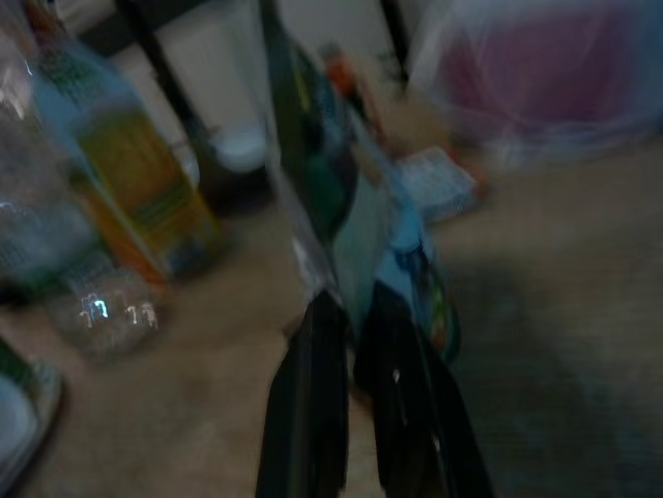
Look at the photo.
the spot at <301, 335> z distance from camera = 8 cm
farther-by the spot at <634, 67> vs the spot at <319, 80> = 12 cm
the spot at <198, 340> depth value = 24 cm
